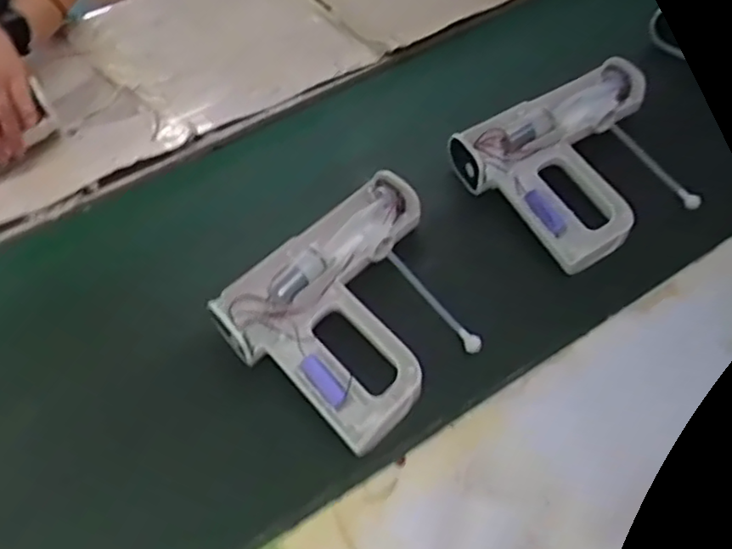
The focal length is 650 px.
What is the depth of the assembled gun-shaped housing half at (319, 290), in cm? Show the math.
Opposite edges: (227, 342), (417, 195)
Actual size ≈ 20.6 cm
Apparent size = √((417 − 227)² + (342 − 195)²) = 240 px
Depth = focal length × actual size / apparent size = 650 × 20.6 / 240 = 55.8 cm
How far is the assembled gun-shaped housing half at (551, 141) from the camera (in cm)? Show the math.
Opposite edges: (456, 175), (646, 83)
Actual size ≈ 20.3 cm
Apparent size = √((646 − 456)² + (175 − 83)²) = 211 px
Depth = focal length × actual size / apparent size = 650 × 20.3 / 211 = 62.5 cm
